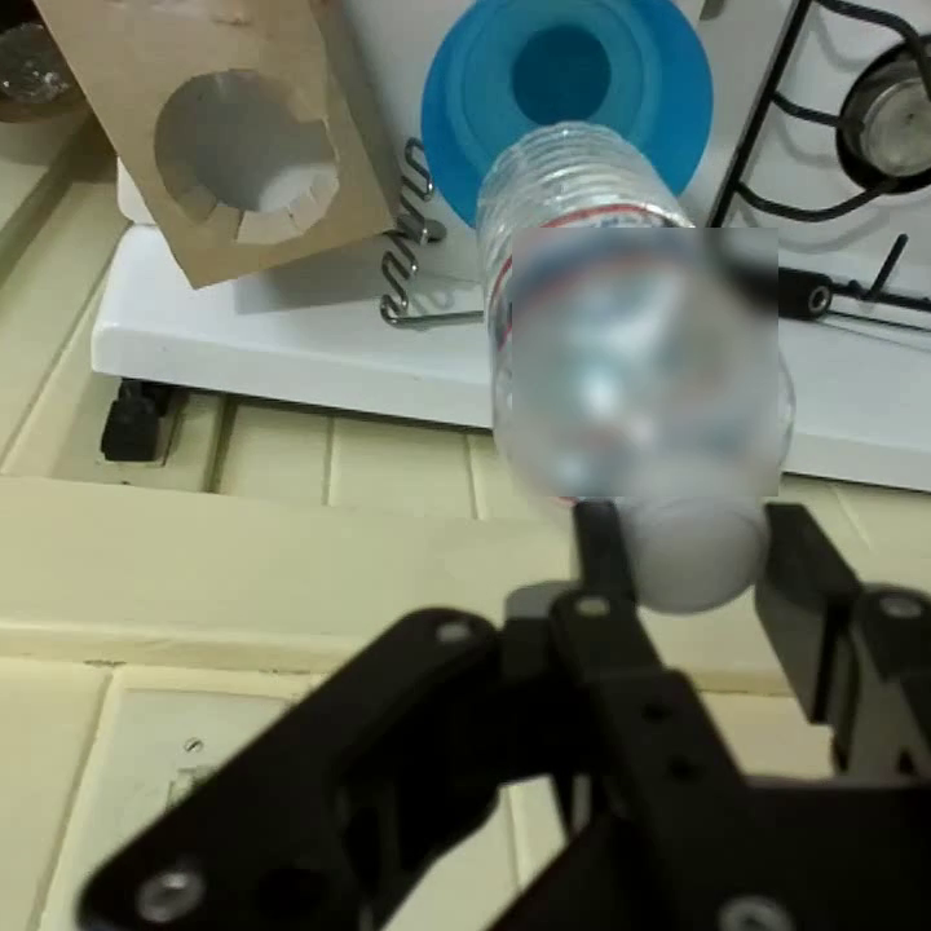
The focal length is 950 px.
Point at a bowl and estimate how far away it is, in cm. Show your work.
Pixel: (471, 111)
Opposite edges: (421, 121), (711, 78)
Size in pixels = sqrt((711 - 421)^2 + (121 - 78)^2) = 293 px
Real size: about 11.9 cm
Distance = focal length * real size / size in pixels = 950 * 11.9 / 293 = 38.6 cm
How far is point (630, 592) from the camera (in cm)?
13.5
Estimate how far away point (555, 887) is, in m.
0.083
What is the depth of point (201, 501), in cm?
47.3
